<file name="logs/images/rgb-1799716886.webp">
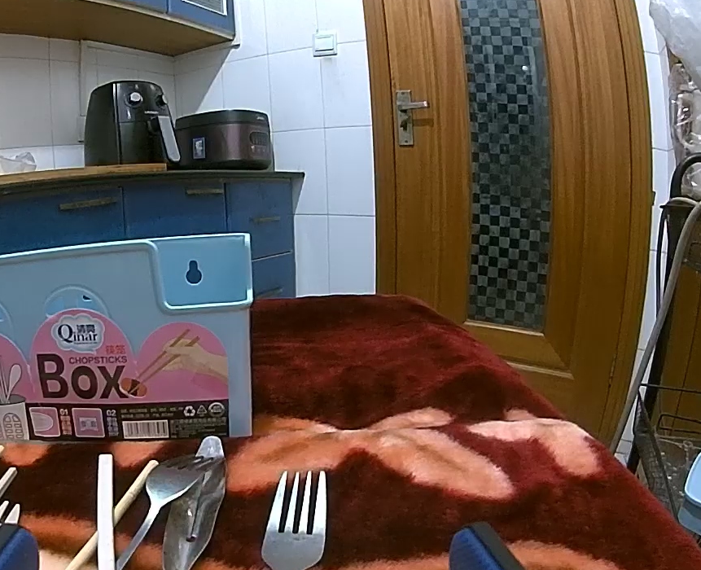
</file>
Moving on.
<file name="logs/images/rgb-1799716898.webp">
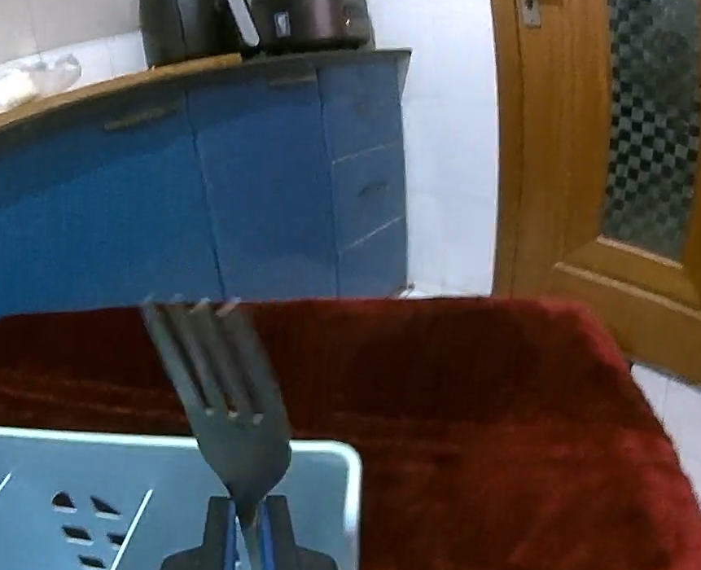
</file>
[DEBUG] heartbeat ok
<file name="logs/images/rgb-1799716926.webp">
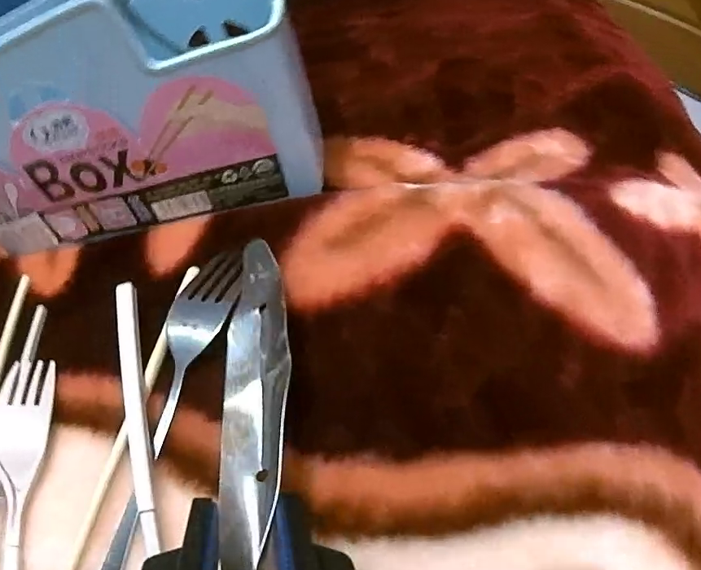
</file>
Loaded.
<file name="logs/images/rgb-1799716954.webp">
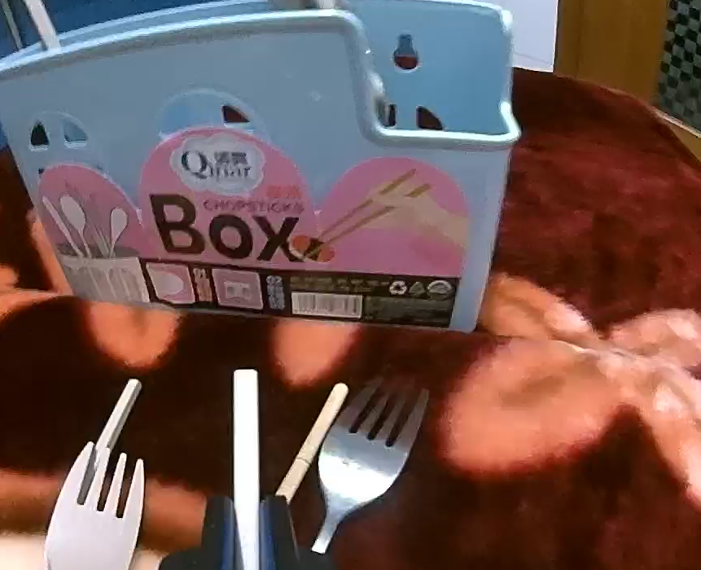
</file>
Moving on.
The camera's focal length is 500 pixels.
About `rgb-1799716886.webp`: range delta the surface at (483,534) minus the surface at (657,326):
-0.41 metres
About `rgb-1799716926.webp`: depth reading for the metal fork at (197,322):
0.17 metres
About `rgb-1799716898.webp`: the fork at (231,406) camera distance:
0.11 metres
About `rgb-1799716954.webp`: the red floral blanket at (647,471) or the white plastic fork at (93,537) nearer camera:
The white plastic fork
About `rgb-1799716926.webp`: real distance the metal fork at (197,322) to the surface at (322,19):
0.24 metres
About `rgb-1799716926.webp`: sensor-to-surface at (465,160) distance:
0.23 metres
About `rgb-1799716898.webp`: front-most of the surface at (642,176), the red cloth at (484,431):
The red cloth at (484,431)
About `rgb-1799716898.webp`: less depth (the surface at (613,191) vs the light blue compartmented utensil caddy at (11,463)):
The light blue compartmented utensil caddy at (11,463)
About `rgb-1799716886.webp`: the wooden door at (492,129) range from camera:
1.43 metres
